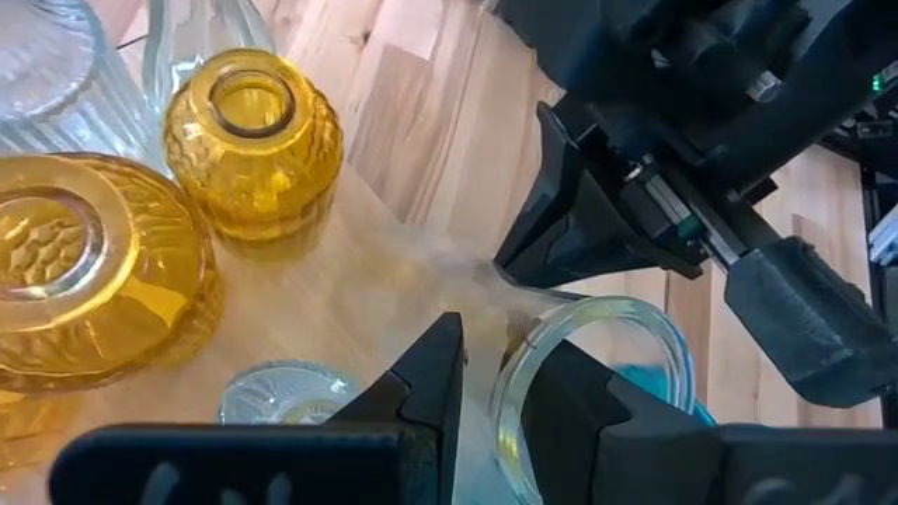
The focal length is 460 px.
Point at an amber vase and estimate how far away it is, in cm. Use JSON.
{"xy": [250, 128], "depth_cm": 14.0}
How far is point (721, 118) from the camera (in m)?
0.12
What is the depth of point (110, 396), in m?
0.19
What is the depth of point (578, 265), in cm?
17.1
